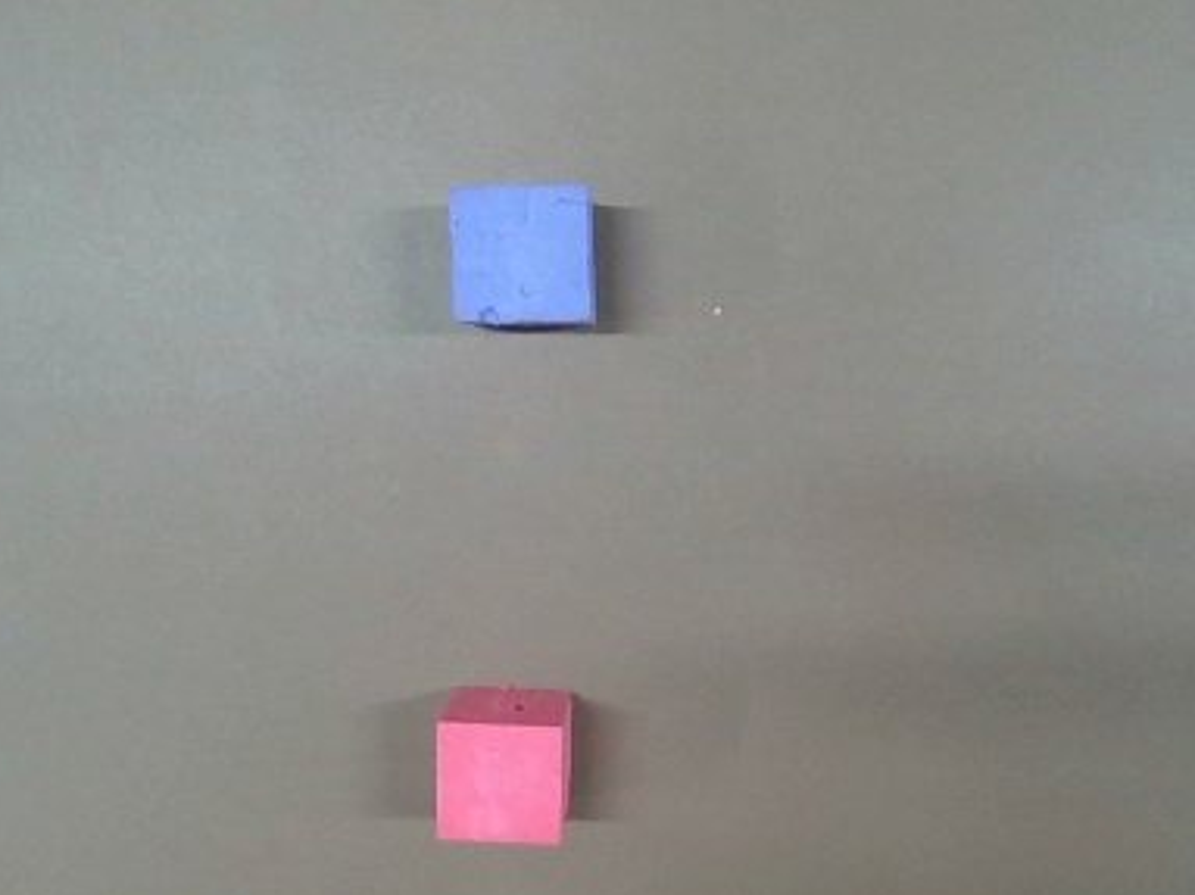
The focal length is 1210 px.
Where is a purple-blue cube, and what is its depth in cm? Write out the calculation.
Position in the image: (519, 257)
Edge pixels: (450, 257), (597, 257)
Span in the image = 597 - 450 = 147 px
Real span ≈ 6.5 cm
Distance = focal length * real span / span in the image = 1210 * 6.5 / 147 = 53.5 cm
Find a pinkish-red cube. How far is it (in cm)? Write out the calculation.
Position in the image: (503, 765)
Edge pixels: (501, 842), (506, 686)
Span in the image = sqrt((506 - 501)^2 + (842 - 686)^2) = 156 px
Real span ≈ 7.8 cm
Distance = focal length * real span / span in the image = 1210 * 7.8 / 156 = 60.5 cm
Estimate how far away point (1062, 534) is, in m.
0.614
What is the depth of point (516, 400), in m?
0.602
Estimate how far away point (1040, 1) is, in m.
0.572
